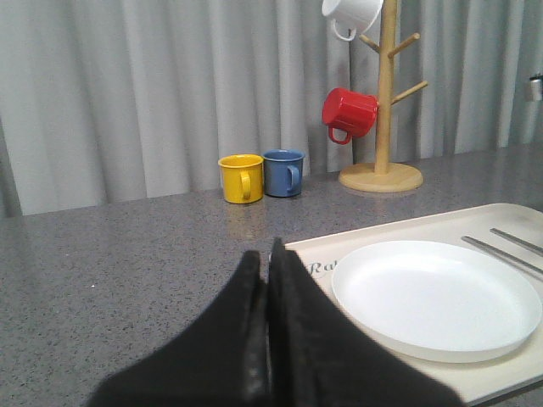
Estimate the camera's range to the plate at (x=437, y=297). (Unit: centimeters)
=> 41.2 cm
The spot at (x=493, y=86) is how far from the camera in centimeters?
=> 90.5 cm
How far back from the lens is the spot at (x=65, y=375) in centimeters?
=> 34.3 cm
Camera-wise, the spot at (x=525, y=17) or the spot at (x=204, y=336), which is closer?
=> The spot at (x=204, y=336)
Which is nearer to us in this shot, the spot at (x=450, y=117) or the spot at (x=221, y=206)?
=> The spot at (x=221, y=206)
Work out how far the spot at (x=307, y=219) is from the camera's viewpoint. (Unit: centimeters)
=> 62.8 cm
